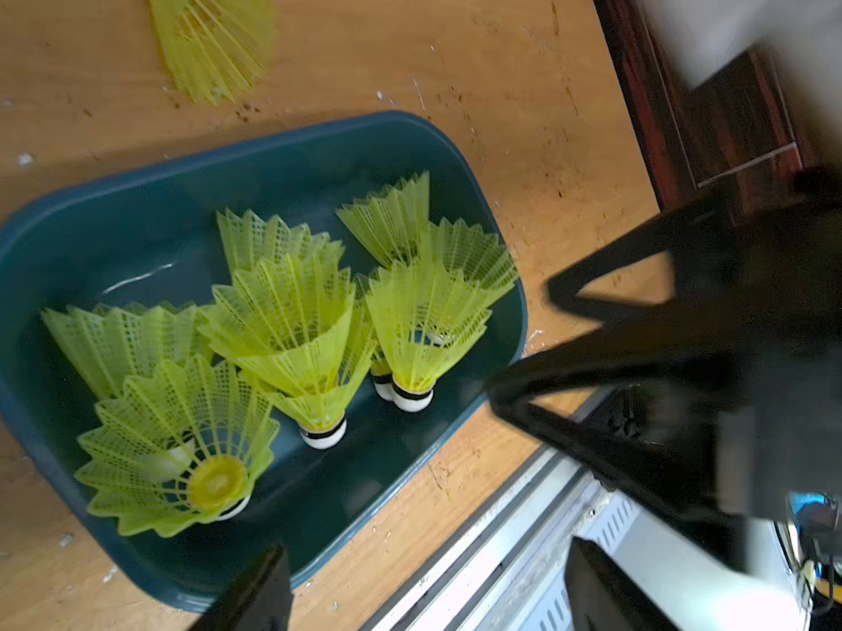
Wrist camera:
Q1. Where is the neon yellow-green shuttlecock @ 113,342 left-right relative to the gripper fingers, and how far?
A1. left: 11.7 centimeters

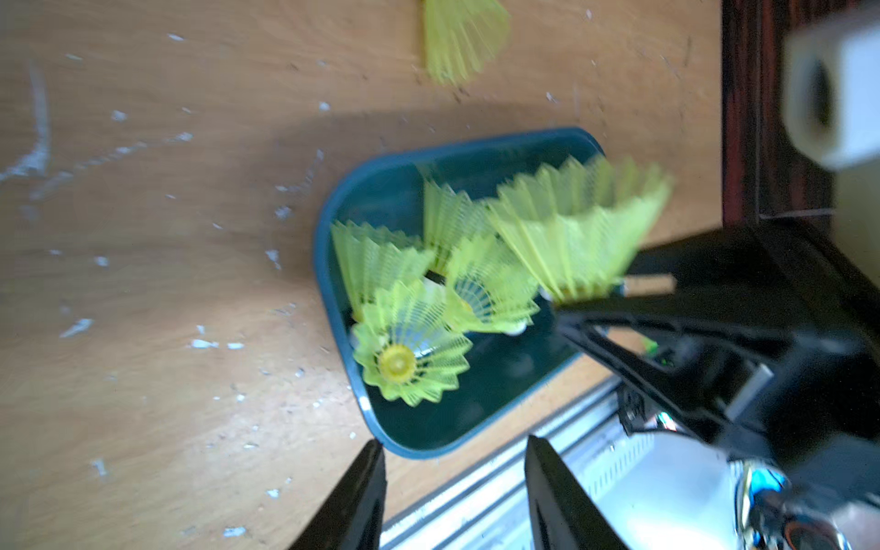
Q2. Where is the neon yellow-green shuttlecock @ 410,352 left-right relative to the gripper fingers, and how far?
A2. left: 2.3 centimeters

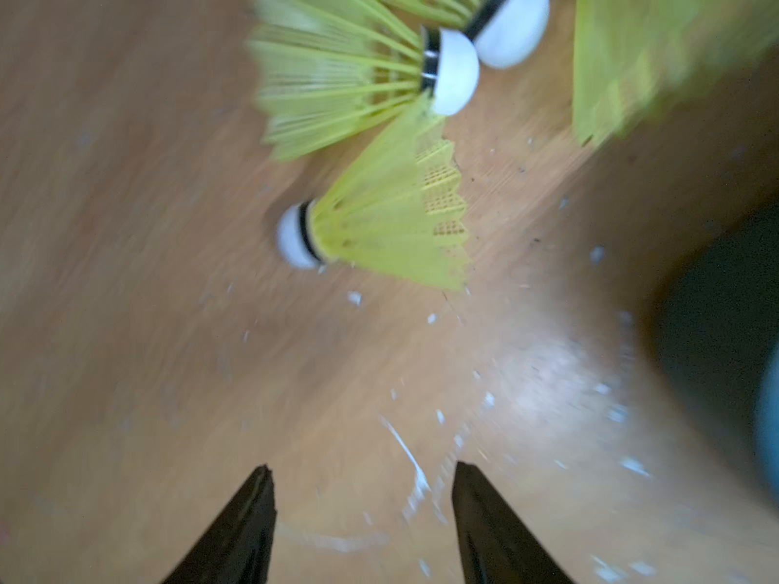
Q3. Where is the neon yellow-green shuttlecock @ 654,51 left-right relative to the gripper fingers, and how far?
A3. right: 11.3 centimeters

